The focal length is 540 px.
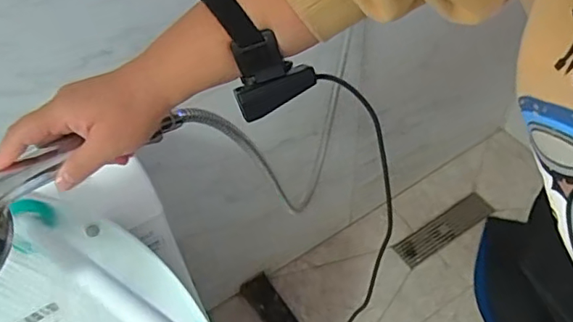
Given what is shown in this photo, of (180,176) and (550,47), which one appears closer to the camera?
(550,47)

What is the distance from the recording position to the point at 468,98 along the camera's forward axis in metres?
1.34

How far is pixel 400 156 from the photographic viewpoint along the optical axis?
135.4 cm

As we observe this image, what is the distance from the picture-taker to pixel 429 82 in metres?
1.20

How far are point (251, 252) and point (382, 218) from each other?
1.393ft

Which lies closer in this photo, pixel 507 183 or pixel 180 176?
pixel 180 176

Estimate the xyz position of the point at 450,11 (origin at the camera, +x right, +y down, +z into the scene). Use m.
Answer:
(0.116, -0.107, 0.387)

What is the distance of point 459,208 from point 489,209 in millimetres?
78

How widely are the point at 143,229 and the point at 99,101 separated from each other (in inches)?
12.18

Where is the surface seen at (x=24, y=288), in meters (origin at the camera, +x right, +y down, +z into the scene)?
(-0.295, 0.143, 0.611)

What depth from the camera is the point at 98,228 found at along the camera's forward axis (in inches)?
24.42

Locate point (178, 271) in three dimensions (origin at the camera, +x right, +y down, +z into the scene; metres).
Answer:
(-0.141, 0.144, 0.707)

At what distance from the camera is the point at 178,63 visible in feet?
1.36

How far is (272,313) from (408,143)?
20.47 inches

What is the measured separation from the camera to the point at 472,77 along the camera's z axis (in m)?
1.28

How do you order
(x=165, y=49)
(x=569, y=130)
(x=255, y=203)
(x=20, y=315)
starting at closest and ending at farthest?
(x=569, y=130) → (x=165, y=49) → (x=20, y=315) → (x=255, y=203)

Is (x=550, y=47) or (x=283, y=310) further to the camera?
(x=283, y=310)

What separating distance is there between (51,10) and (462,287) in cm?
108.6

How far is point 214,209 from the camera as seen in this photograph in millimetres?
1027

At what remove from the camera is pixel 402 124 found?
126.5cm

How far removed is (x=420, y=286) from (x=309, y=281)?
268 millimetres

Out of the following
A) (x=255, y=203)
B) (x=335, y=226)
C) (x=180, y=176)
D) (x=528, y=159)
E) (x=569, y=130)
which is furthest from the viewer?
(x=528, y=159)

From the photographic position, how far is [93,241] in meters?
0.63
